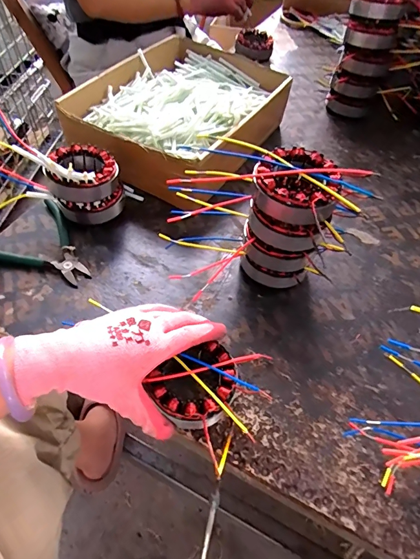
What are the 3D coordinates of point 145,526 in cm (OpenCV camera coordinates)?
(-13.9, 53.4, 81.1)

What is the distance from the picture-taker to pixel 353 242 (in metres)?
0.53

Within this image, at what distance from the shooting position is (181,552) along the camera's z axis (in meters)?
0.76

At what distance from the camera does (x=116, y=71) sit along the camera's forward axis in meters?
0.58

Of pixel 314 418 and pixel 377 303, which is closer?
pixel 314 418

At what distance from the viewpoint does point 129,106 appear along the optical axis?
54.5cm

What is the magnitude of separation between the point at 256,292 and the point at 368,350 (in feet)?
0.47

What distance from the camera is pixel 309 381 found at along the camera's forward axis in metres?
0.40

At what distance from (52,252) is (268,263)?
27.6 centimetres

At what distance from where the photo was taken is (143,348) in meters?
0.32

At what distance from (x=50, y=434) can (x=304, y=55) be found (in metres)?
0.93

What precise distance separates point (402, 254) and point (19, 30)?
1166mm

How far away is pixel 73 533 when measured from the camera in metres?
0.76

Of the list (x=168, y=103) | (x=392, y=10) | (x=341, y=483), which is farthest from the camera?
(x=392, y=10)

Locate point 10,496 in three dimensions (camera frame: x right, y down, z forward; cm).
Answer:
(-20.5, 22.3, 38.6)

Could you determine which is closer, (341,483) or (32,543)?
(341,483)

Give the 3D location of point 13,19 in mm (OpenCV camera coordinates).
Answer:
(-529, -701, 1008)

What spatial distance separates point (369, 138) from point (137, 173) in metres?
0.45

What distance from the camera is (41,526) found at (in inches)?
16.24

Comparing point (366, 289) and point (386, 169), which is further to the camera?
point (386, 169)

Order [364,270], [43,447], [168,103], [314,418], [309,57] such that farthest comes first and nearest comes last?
[309,57], [168,103], [364,270], [43,447], [314,418]

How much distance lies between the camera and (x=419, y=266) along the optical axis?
50.4 cm

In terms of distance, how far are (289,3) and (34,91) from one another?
2.641 feet
